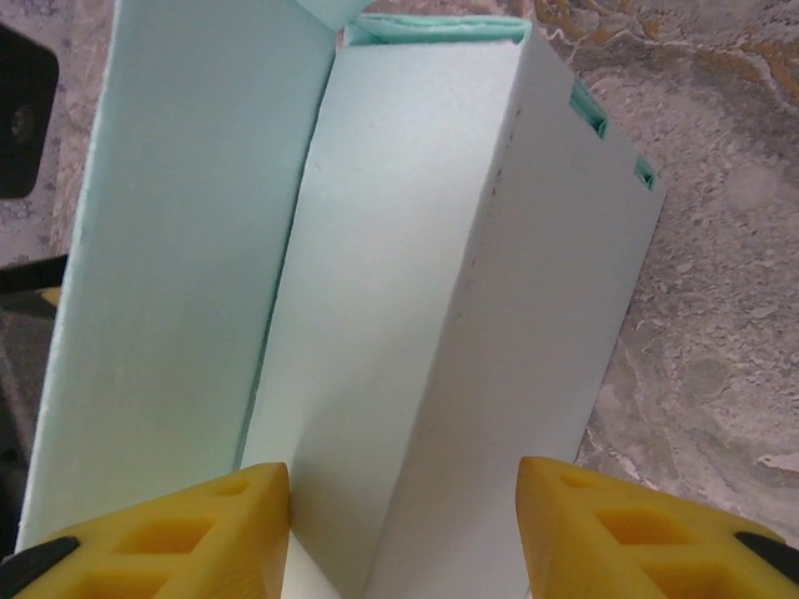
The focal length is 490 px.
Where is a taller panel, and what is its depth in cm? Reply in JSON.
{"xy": [175, 237], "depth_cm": 8.1}
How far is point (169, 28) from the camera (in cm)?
7.2
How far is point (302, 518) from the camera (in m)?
0.090
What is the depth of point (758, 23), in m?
0.136
